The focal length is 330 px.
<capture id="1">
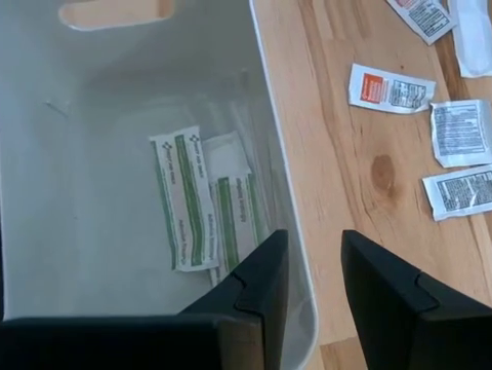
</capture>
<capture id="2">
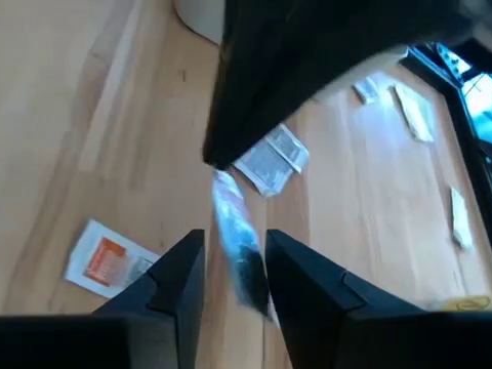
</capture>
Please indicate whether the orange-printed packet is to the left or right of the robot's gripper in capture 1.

Right

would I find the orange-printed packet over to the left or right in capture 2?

Left

